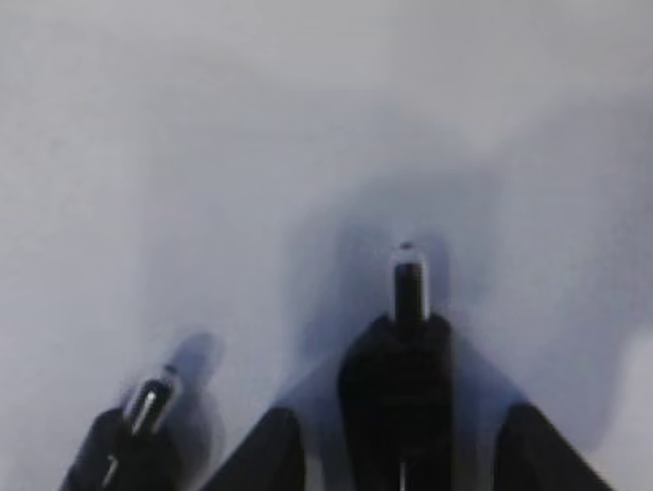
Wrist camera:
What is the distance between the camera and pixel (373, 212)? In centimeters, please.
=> about 10.4cm
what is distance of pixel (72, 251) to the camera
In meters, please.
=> about 0.111m
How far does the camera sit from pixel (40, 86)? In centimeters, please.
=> about 10.3cm
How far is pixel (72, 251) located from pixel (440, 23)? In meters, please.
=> about 0.058m
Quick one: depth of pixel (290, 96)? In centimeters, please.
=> about 10.0cm
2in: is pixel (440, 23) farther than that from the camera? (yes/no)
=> yes
